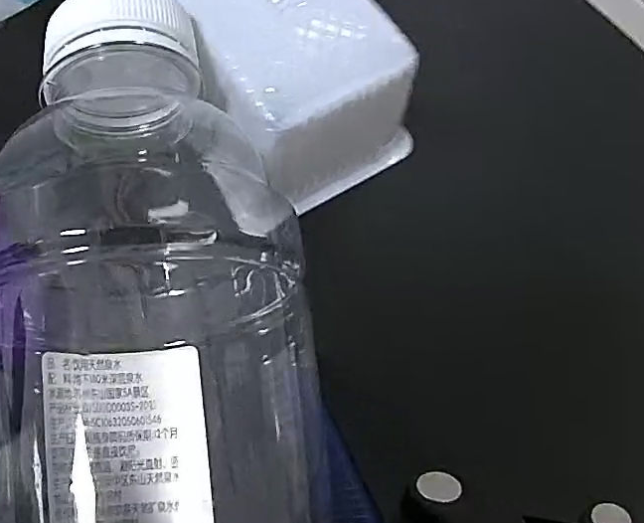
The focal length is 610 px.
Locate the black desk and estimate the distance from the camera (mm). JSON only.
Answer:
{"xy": [585, 289], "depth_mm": 162}

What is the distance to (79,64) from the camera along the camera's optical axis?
10.0 cm

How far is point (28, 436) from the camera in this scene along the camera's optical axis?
0.252 feet

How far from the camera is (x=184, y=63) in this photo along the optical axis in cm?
10.8

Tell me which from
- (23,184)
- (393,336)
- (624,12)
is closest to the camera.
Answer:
(23,184)

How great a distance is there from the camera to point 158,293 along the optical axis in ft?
0.28

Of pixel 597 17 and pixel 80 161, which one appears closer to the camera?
pixel 80 161

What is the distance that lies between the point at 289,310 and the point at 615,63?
0.17 m

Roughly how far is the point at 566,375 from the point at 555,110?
0.08 meters

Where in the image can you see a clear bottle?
(142,339)

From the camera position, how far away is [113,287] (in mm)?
84

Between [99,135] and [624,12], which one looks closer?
[99,135]

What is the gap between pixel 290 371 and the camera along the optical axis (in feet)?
0.32

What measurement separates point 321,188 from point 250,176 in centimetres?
4.8

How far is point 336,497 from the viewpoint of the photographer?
0.09 meters

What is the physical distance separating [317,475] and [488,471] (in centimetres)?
6.5

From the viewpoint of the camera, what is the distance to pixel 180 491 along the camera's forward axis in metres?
0.08

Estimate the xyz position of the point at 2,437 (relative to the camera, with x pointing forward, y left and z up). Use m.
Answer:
(0.078, 0.045, -0.027)

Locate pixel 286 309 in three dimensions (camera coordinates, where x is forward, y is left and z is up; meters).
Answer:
(0.099, 0.006, -0.008)
